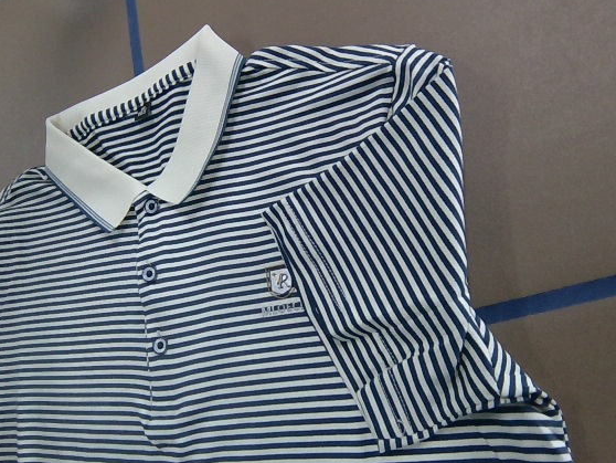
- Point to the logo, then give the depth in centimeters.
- (276, 290), 32.4 centimeters
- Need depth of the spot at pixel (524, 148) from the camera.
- Around 27.8 centimeters
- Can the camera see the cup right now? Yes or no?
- No
